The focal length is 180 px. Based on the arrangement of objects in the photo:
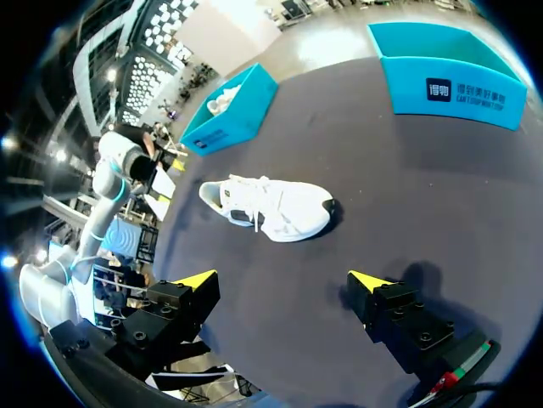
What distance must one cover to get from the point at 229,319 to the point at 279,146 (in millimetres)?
454

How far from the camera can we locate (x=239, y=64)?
4299 mm

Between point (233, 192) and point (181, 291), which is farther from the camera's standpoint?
point (233, 192)

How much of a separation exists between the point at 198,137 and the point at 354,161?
564 millimetres

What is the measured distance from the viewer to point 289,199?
0.934 ft

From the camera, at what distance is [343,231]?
0.940 feet

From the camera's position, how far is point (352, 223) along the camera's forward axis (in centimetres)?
28.3

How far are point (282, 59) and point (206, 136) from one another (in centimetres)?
371.1

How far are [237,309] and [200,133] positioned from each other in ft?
1.890

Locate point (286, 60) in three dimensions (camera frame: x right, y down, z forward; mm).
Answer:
(58, -2993, 2697)

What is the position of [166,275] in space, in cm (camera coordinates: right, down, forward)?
(-50.2, 28.7, 60.9)

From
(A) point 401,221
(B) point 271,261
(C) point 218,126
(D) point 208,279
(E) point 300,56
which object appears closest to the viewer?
(D) point 208,279

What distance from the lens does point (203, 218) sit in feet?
1.809

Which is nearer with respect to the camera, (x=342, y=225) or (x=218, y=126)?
(x=342, y=225)

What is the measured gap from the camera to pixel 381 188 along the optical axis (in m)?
0.271

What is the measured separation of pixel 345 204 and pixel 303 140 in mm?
204

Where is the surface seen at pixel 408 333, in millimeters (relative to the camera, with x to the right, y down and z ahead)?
(45, 45, 40)

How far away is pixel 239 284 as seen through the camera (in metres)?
0.370

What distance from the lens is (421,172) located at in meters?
0.235

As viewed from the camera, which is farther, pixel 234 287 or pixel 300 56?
pixel 300 56

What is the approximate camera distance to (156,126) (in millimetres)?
4698

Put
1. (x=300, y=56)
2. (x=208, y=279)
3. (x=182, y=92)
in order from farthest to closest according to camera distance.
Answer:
(x=182, y=92)
(x=300, y=56)
(x=208, y=279)

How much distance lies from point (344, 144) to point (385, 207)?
16.1cm
